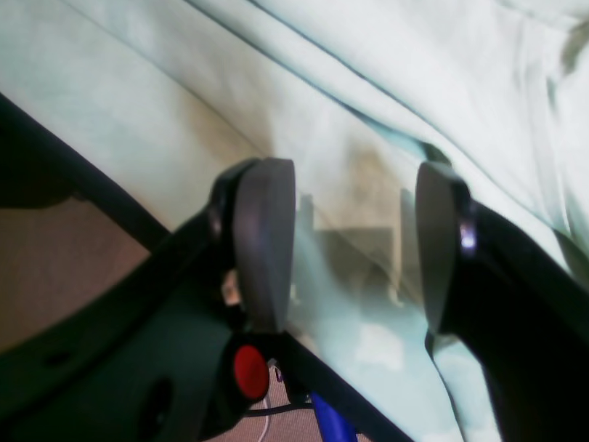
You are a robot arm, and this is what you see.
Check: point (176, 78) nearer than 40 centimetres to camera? Yep.
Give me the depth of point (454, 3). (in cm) Close to 14.5 centimetres.
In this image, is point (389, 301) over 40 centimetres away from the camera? Nope.
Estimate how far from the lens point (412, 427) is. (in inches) Roughly 6.3 inches.
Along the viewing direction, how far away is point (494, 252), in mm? Estimated at 74 millimetres.
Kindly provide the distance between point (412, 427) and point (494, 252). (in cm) Roughly 11.9 centimetres.
